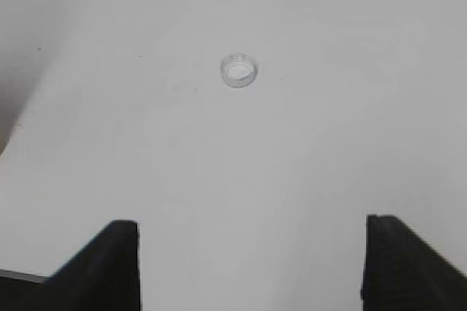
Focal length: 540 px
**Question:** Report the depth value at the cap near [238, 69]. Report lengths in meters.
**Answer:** 0.470 meters

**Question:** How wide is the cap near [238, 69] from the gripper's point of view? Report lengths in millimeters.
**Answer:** 32 millimeters

